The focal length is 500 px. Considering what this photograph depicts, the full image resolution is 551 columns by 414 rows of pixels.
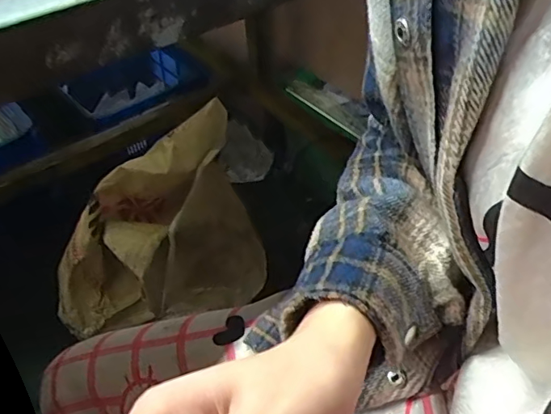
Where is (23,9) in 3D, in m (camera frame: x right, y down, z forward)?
(-0.166, -0.130, 0.330)

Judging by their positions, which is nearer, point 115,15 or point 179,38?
point 115,15

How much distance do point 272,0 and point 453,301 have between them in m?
0.302

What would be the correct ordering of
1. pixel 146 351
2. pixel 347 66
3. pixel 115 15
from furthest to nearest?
1. pixel 347 66
2. pixel 146 351
3. pixel 115 15

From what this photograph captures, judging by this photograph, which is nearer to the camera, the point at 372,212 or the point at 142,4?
the point at 372,212

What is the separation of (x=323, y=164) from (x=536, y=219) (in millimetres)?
940

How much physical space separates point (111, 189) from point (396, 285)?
71.7cm

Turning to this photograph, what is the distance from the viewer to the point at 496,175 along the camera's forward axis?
208mm

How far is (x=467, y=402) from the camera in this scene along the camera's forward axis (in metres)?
0.275

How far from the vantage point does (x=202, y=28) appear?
1.365 feet

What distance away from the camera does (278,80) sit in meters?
1.294

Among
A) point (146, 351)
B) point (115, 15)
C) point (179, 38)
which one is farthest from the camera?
point (146, 351)

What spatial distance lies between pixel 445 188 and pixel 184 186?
2.445 ft

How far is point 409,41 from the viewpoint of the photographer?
23.3 cm

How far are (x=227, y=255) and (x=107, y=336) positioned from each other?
18.62 inches

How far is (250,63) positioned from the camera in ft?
3.838

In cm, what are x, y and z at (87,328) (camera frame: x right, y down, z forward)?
(-35.2, 22.8, 94.0)

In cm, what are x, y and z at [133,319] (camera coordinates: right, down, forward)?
(-27.0, 21.5, 95.5)

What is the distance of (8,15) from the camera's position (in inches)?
12.62

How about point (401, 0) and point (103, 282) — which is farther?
point (103, 282)

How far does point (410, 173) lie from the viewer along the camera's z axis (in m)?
0.320

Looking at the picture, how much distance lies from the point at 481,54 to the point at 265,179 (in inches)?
49.47

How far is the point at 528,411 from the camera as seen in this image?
0.254 meters
